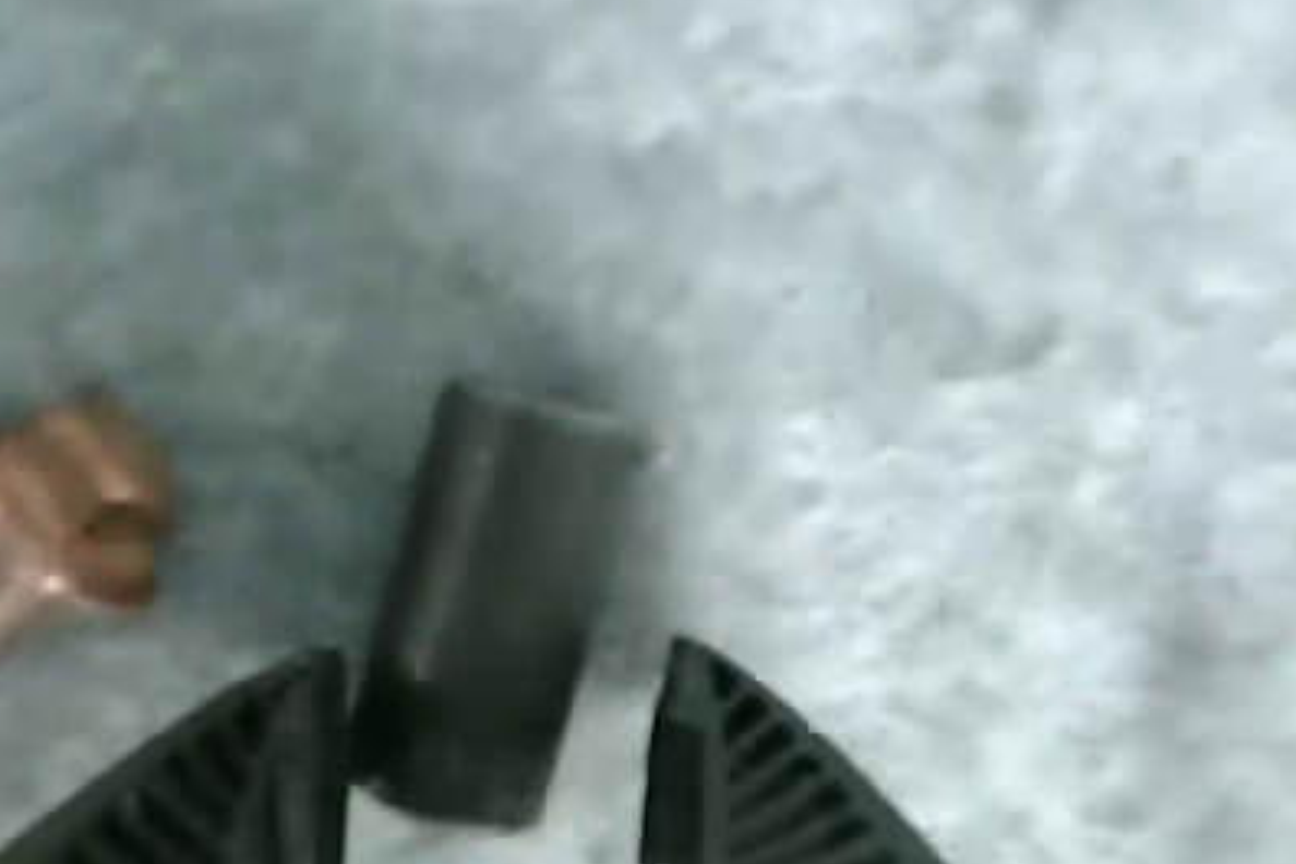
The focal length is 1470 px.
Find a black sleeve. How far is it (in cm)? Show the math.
Location: (495, 567)
Opposite edges: (430, 820), (549, 401)
Apparent size = √((549 - 430)² + (820 - 401)²) = 436 px
True size ≈ 3.5 cm
Distance = focal length · true size / apparent size = 1470 · 3.5 / 436 = 11.8 cm
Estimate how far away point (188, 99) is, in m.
0.129
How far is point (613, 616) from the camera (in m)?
0.129
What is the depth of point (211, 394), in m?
0.129
